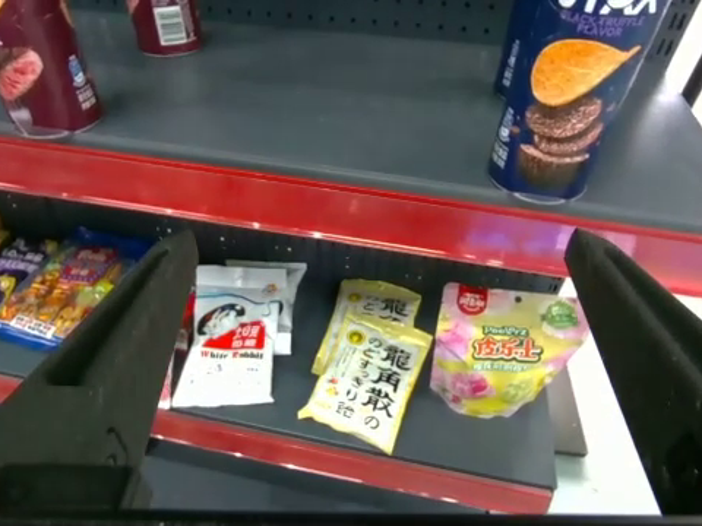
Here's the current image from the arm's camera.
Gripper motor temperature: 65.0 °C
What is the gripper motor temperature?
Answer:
The gripper motor temperature is 65.0 °C.
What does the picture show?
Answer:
A gripper's two dark fingers are in front of grey store shelves with red edges, holding candy packets and snack canisters.
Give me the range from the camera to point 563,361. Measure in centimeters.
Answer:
60.1
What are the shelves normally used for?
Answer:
They are used to hold and display products.
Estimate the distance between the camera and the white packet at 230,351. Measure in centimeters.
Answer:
68.9
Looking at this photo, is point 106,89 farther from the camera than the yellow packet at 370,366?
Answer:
no
